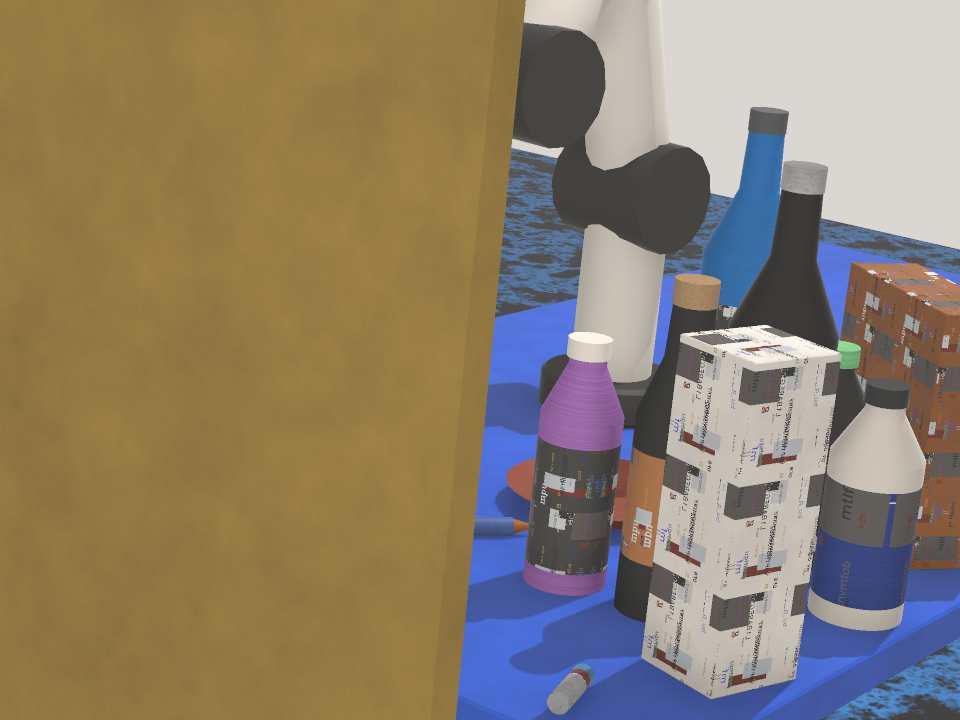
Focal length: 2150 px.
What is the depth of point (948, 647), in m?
3.32
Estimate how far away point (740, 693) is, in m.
1.34
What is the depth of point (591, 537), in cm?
146.4
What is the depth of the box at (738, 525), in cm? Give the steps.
True size: about 23.2 cm
Endpoints: (718, 697), (763, 325)
Size in pixels = sqrt((763 - 718)^2 + (697 - 325)^2) = 375 px
Depth = focal length * true size / size in pixels = 2150 * 23.2 / 375 = 133.0 cm
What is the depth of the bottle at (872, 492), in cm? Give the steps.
True size: about 17.1 cm
Endpoints: (852, 628), (889, 379)
Size in pixels = sqrt((889 - 852)^2 + (628 - 379)^2) = 252 px
Depth = focal length * true size / size in pixels = 2150 * 17.1 / 252 = 145.9 cm
